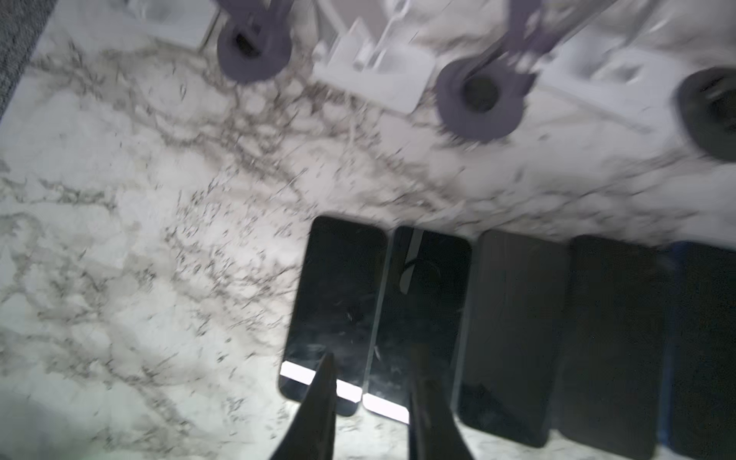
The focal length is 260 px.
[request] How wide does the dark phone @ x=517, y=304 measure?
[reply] Something like 2.8 inches.
